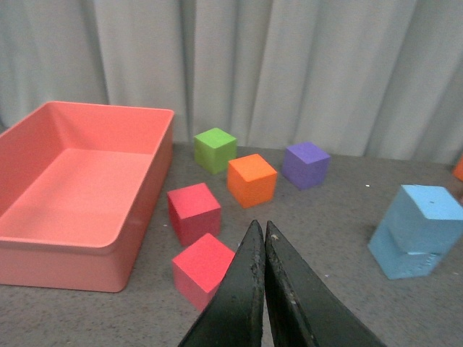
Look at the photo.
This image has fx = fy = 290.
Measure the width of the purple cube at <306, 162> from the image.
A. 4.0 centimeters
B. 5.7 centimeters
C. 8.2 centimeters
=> C.
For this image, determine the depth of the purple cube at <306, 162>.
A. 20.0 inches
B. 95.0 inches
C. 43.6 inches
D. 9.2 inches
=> A.
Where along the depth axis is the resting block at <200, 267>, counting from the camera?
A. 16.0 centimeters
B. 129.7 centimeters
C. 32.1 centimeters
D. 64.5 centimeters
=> C.
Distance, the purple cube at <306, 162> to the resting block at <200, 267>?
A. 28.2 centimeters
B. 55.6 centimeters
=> A.
